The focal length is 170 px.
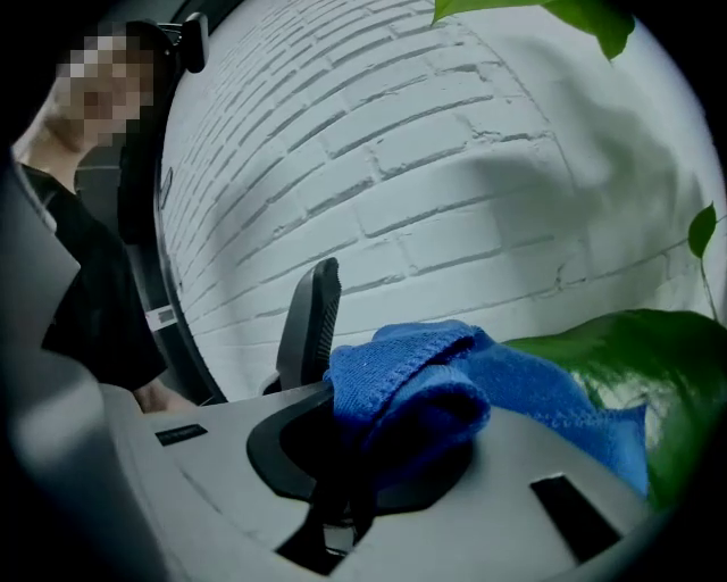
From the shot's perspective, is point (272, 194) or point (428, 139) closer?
point (428, 139)

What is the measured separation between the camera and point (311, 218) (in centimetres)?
26.2

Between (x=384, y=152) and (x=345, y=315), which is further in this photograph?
(x=345, y=315)

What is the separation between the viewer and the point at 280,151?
0.819 feet

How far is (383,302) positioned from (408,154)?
8.33 inches

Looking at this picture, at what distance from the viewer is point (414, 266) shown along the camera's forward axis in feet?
0.739

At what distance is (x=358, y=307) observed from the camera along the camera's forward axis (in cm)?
27.4

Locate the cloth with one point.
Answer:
(454, 388)

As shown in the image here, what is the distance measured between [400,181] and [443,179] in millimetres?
55

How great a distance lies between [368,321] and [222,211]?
46.4 centimetres

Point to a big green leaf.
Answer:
[642, 365]

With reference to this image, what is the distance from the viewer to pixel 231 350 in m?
0.531

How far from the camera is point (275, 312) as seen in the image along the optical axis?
355mm

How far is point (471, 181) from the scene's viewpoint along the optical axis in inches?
6.68

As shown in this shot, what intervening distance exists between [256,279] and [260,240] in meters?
0.091

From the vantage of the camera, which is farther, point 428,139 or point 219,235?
point 219,235

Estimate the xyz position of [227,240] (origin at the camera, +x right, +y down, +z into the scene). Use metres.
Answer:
(-0.351, -0.130, 0.365)

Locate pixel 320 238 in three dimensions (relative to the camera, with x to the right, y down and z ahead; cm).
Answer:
(-6.9, -8.5, 26.5)

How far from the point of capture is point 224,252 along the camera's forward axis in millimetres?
384
